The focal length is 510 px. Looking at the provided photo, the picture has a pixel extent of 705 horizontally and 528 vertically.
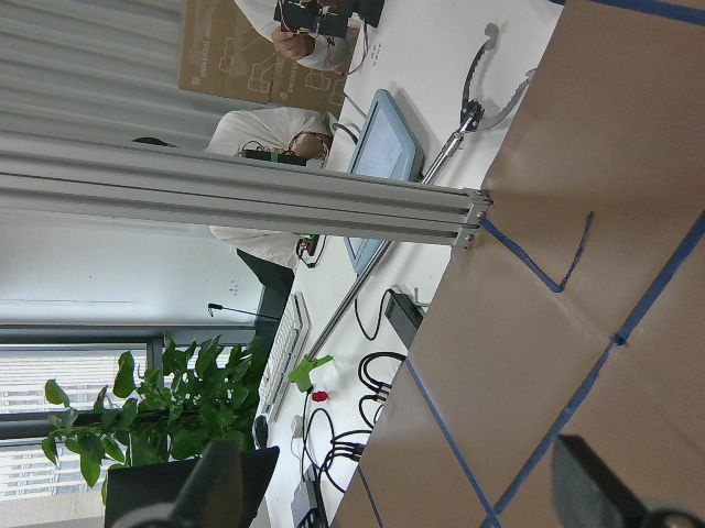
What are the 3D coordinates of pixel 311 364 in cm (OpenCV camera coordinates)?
(-9.3, 21.4, 108.6)

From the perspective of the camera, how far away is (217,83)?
2748 millimetres

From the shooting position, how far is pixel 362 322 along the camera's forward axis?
1.022 metres

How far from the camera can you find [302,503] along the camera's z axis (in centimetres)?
121.5

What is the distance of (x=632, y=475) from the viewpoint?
40.5 centimetres

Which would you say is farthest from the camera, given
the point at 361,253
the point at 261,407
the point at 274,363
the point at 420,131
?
the point at 261,407

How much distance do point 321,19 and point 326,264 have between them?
532 mm

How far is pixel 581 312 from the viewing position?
460 millimetres

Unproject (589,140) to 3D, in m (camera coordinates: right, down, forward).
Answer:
(0.212, -0.112, 0.461)

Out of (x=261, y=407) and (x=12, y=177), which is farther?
(x=261, y=407)

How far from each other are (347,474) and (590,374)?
0.636 m

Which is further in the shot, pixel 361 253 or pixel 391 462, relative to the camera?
pixel 361 253

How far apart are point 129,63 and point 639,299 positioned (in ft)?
10.567

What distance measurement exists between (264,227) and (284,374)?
3.251 ft

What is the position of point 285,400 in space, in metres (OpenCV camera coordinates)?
(-0.194, 0.386, 1.443)

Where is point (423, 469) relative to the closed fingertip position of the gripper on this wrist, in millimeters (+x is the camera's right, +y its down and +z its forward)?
(78, 212, 512)

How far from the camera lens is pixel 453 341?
2.061 ft

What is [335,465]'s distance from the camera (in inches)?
40.24

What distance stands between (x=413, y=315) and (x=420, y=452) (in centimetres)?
21.9

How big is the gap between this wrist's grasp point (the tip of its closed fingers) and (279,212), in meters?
0.356

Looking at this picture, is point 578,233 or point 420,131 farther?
point 420,131

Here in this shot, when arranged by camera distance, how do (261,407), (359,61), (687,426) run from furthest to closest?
(261,407)
(359,61)
(687,426)

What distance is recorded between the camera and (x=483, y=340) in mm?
579

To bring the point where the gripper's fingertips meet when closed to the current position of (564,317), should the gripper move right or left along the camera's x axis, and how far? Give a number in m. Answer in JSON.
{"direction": "right", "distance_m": 0.183}

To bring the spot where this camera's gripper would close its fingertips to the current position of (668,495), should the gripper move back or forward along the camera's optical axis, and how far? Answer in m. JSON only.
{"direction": "forward", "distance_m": 0.218}

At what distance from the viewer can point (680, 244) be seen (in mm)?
381

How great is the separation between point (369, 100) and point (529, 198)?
620 mm
